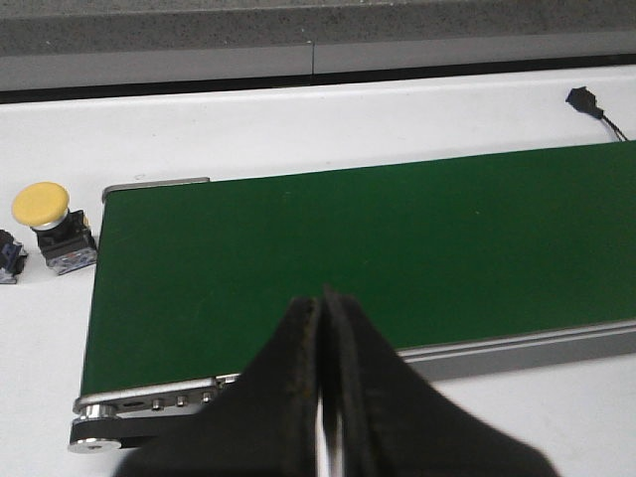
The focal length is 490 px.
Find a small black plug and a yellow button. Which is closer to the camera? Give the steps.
Small black plug: at (581, 99), depth ≈ 53.2 cm
Yellow button: at (41, 203), depth ≈ 34.8 cm
Compare the depths: 34.8 < 53.2
Answer: yellow button
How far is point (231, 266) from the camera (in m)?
0.332
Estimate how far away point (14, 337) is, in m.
0.365
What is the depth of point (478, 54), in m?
0.550
